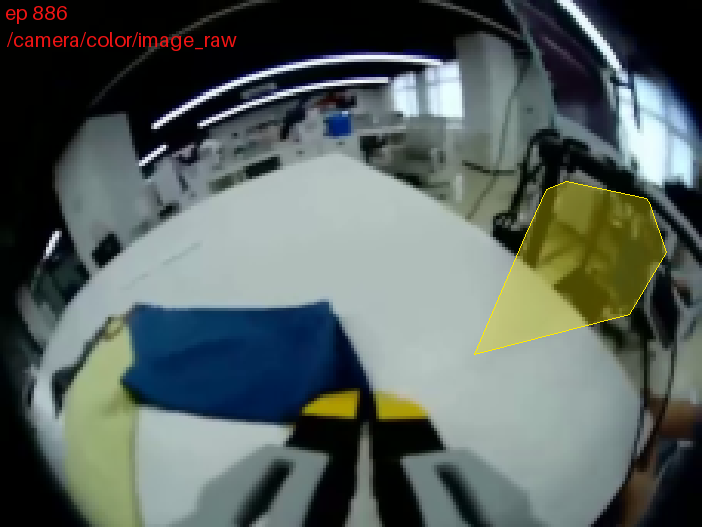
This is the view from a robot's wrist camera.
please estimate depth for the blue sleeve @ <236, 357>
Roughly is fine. ~0.16 m
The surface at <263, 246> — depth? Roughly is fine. ~0.32 m
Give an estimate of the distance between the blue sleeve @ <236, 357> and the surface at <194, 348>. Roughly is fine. ~0.06 m
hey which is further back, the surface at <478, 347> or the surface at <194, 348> the surface at <194, 348>
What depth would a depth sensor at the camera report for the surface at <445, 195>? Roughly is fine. ~2.31 m
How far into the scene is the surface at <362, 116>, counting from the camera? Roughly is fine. ~2.86 m
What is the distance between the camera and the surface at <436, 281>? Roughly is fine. ~0.20 m
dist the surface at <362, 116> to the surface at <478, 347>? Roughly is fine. ~3.79 m
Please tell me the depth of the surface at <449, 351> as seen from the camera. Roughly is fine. ~0.15 m
